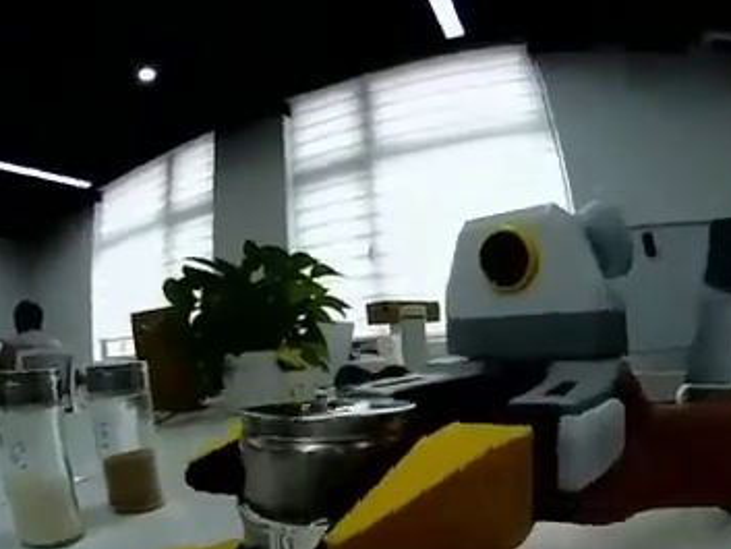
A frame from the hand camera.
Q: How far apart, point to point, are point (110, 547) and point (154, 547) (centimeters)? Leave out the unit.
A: 3.2
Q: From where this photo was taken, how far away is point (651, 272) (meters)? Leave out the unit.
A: 1.829
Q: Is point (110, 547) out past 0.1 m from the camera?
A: Yes.
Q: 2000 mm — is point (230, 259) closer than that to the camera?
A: No.
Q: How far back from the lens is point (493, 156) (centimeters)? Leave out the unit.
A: 237.1
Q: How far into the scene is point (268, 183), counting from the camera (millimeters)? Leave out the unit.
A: 2908
